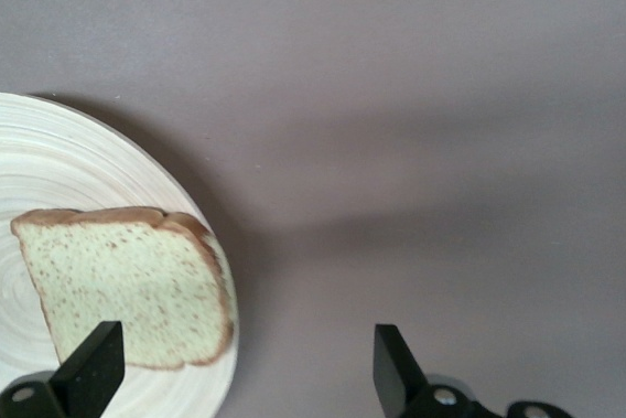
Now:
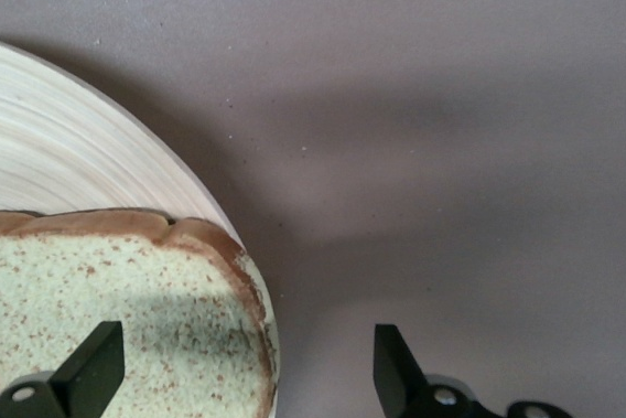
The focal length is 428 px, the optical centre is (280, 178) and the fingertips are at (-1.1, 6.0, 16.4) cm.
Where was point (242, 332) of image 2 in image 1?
[208, 284]
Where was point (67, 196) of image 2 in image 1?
[98, 199]
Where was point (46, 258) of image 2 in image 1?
[85, 238]
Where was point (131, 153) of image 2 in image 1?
[139, 171]
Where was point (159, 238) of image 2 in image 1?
[156, 224]
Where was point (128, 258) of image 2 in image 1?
[137, 237]
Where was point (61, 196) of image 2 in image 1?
[93, 199]
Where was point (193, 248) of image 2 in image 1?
[176, 230]
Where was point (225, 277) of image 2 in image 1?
[196, 248]
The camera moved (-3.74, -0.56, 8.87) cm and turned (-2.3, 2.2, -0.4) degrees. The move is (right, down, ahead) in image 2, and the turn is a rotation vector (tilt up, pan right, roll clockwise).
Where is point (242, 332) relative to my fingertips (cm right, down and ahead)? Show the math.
Match in image 1: (208, 284)
Lens distortion: small
With the camera's turn undone = (208, 284) rotated by (2.3, -2.2, 0.4) degrees = (191, 266)
Disparity in y = 266 - 332 = -66 px
Pixels from centre = 266 - 178 = 88 px
Depth = (focal length * move down - pixels from centre * move ahead) / disparity = (428 * (-0.56) - 88 * 8.87) / (-66) = (-239.68 - 780.56) / (-66) = -1020.24 / (-66) = 15.5 cm
Right of the camera = (x - centre x) * depth / focal length = (242 - 280) * 15.5 / 428 = -1.4 cm
Down from the camera = (y - centre y) * depth / focal length = (332 - 178) * 15.5 / 428 = 5.6 cm
Offset = (right, down, depth) - fingertips = (-1.4, 5.6, 15.5) - (-1.1, 6.0, 16.4) = (-0.3, -0.4, -0.9) cm
Between the fingers? yes
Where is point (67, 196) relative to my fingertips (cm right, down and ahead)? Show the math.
Match in image 1: (98, 199)
Lens distortion: small
With the camera's turn undone = (98, 199) rotated by (2.3, -2.2, 0.4) degrees = (78, 181)
Disparity in y = 181 - 196 = -15 px
Pixels from centre = 181 - 178 = 3 px
Depth = (focal length * move down - pixels from centre * move ahead) / disparity = (428 * (-0.56) - 3 * 8.87) / (-15) = (-239.68 - 26.61) / (-15) = -266.29 / (-15) = 17.8 cm
Right of the camera = (x - centre x) * depth / focal length = (67 - 280) * 17.8 / 428 = -8.9 cm
Down from the camera = (y - centre y) * depth / focal length = (196 - 178) * 17.8 / 428 = 0.7 cm
Offset = (right, down, depth) - fingertips = (-8.9, 0.7, 17.8) - (-1.1, 6.0, 16.4) = (-7.8, -5.3, 1.4) cm
Between the fingers? no
